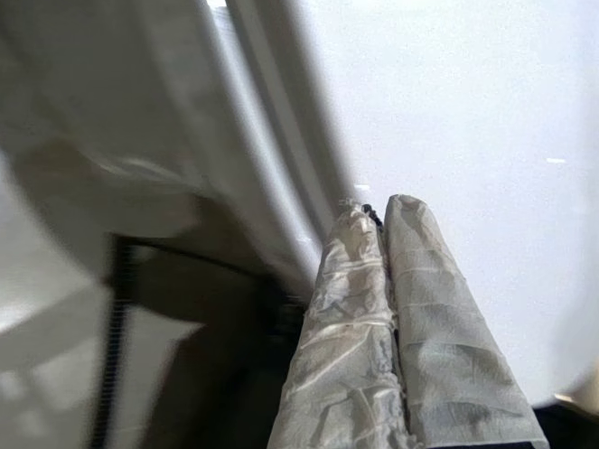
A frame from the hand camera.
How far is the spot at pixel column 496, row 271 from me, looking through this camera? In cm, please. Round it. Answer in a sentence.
It's about 31 centimeters away.

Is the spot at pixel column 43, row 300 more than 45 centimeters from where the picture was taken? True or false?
true

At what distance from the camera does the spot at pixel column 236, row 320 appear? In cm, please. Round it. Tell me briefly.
Roughly 72 centimeters from the viewpoint.

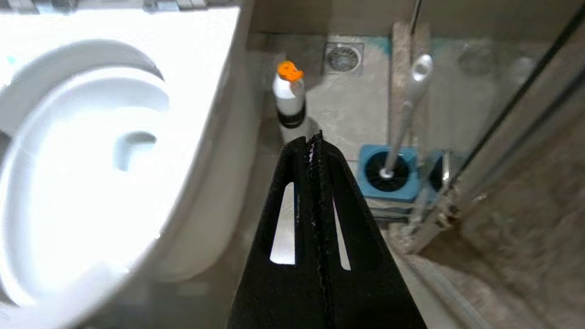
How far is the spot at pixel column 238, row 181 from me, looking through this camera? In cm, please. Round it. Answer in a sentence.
It's about 76 centimeters away.

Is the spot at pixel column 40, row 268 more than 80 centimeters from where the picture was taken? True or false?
false

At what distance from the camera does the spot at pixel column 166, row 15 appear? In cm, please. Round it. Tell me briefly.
Roughly 53 centimeters from the viewpoint.

